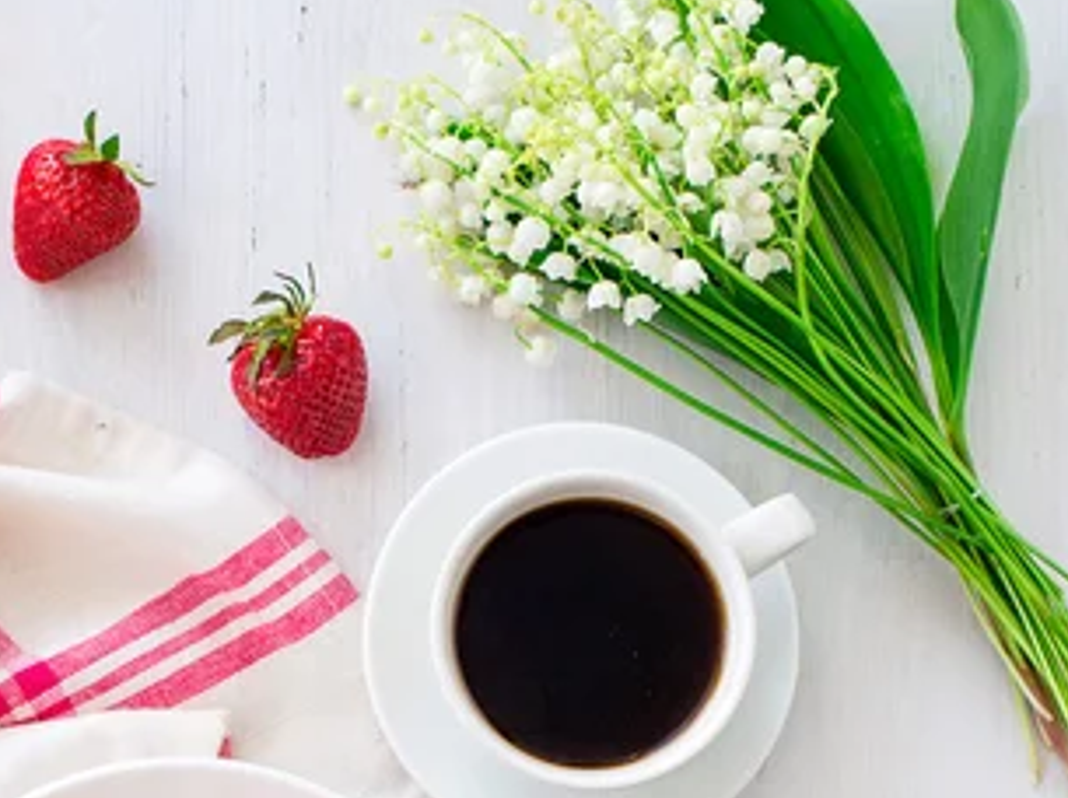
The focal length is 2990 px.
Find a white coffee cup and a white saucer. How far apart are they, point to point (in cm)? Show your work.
White coffee cup: pixel (716, 558), depth ≈ 74.2 cm
White saucer: pixel (446, 733), depth ≈ 78.0 cm
Offset across the image ≈ 7.9 cm
Depth offset = 78.0 − 74.2 = 3.8 cm
Straight-line distance = √(offset across the image² + depth offset²) = √(7.9² + 3.8²) = 8.8 cm
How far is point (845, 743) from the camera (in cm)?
81.1
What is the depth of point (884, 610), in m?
0.809
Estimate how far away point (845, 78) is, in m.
0.778
